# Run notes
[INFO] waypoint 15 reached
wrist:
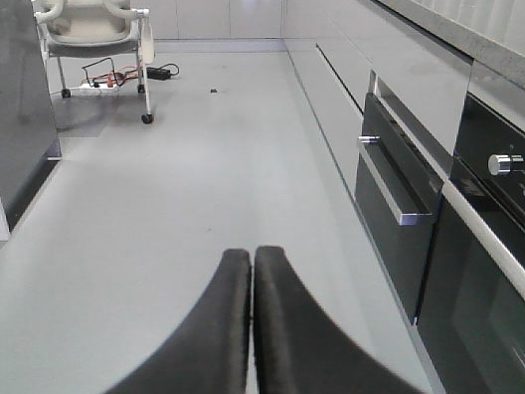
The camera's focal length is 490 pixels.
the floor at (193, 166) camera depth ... 2.14m
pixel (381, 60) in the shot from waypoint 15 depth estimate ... 1.33m
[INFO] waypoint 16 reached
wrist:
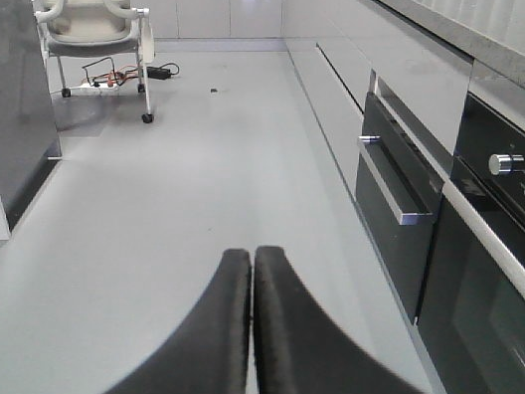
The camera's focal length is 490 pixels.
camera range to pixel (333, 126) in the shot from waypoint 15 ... 2.11m
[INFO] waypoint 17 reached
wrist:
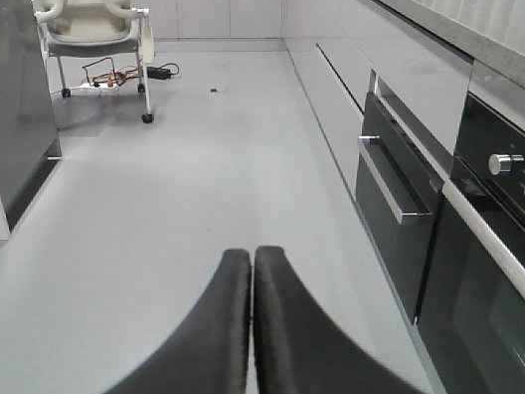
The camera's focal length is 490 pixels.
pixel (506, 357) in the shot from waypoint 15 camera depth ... 0.77m
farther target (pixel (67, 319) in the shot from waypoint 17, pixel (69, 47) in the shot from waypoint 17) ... Pixel (69, 47) in the shot from waypoint 17
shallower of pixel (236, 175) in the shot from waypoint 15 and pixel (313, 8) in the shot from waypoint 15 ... Pixel (236, 175) in the shot from waypoint 15
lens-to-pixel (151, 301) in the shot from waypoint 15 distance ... 1.42m
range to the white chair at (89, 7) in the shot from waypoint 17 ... 2.21m
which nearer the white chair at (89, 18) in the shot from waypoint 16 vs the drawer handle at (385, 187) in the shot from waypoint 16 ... The drawer handle
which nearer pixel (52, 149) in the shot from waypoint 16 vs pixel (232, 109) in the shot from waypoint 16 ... Pixel (52, 149) in the shot from waypoint 16
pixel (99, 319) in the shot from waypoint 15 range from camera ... 1.36m
